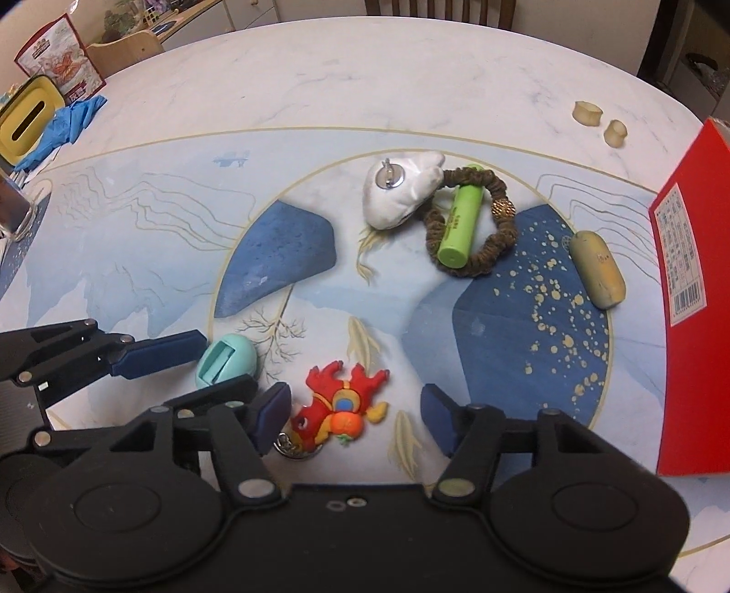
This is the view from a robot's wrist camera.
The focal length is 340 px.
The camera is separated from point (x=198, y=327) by 8in.
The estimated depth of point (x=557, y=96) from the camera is 10in.
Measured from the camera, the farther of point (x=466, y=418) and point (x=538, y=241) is point (x=538, y=241).
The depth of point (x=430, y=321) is 7in.
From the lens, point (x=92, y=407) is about 7in away.
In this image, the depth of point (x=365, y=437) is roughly 6in.
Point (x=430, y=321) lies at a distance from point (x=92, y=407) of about 10in.
